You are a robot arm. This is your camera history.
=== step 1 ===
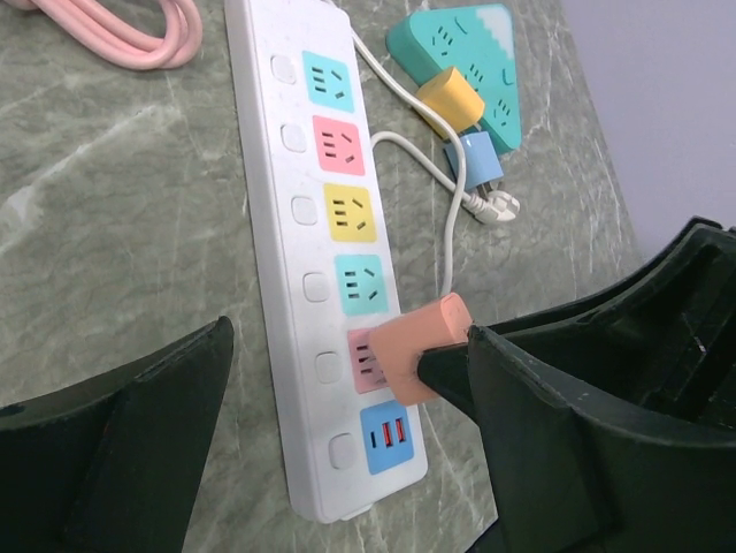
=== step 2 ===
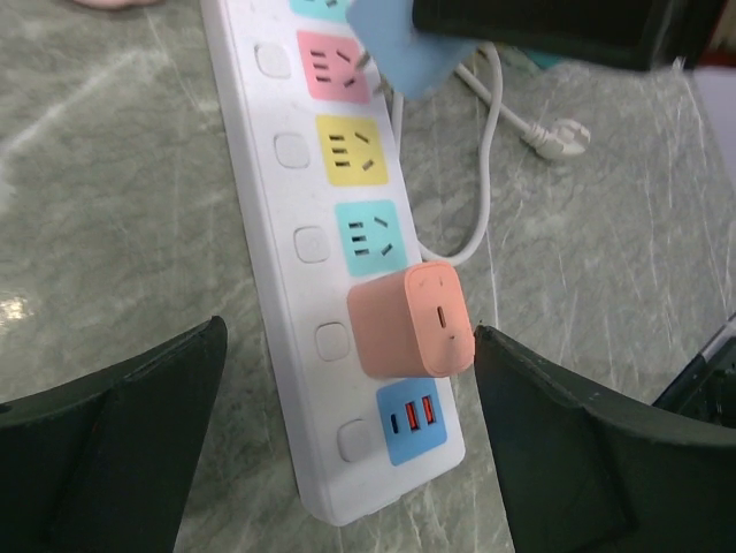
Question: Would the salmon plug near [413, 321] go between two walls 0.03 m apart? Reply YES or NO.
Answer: NO.

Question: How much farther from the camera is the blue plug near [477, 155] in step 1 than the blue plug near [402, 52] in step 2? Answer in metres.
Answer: 0.215

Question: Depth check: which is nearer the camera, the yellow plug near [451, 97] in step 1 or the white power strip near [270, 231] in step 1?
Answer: white power strip

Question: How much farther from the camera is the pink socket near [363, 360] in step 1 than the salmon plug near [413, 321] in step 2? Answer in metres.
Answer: 0.084

